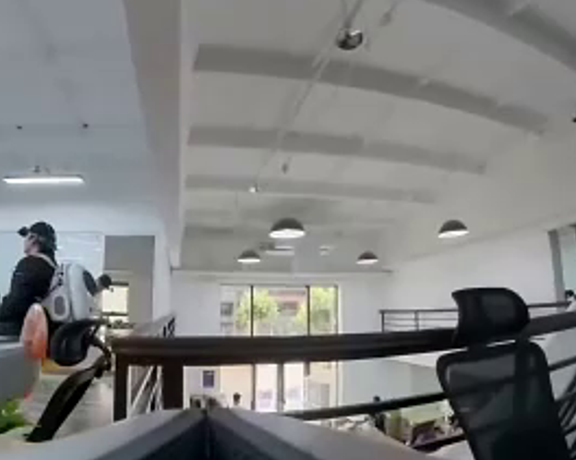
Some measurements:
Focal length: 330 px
| pixel (282,97) depth (feet) | 13.1 |
| pixel (201,83) depth (feet) | 11.8 |
| pixel (73,227) depth (feet) | 15.5 |
| pixel (60,160) depth (feet) | 15.0 |
